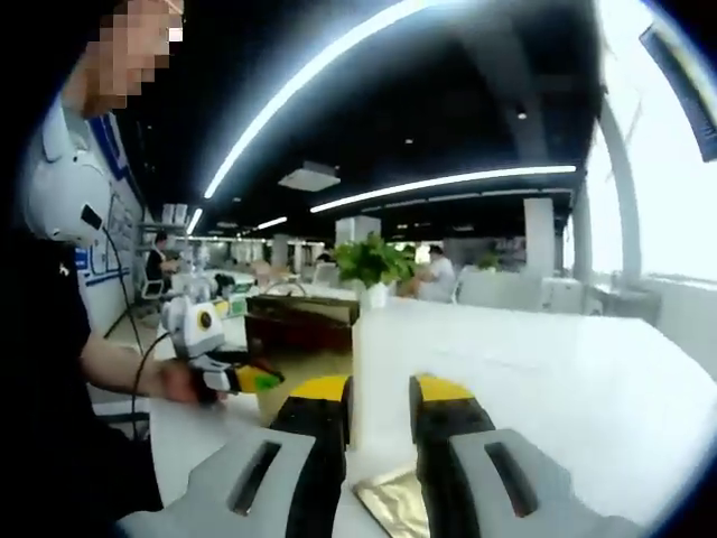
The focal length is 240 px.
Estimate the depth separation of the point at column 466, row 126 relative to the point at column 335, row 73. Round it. 81 cm
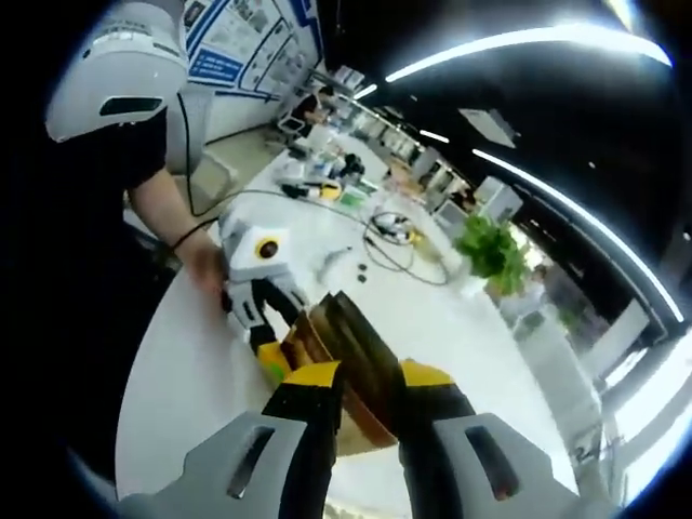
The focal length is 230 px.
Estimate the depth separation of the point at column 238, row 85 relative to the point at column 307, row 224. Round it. 148 cm
